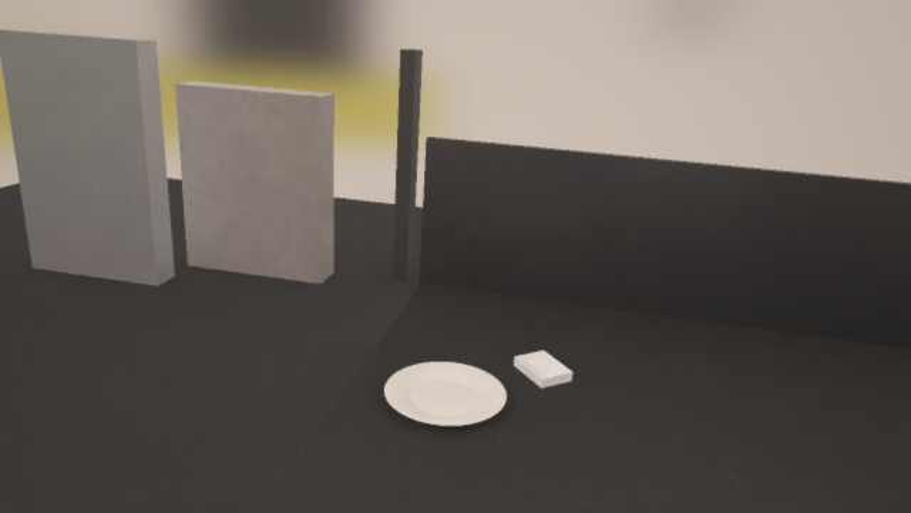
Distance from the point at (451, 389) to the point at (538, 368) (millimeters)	178 mm
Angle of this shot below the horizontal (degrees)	19 deg
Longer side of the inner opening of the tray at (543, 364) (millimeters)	78 mm
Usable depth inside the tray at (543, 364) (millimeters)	13 mm
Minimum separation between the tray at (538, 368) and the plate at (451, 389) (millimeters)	71 mm
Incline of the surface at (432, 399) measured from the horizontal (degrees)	0 deg
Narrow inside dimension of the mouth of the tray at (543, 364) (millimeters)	56 mm
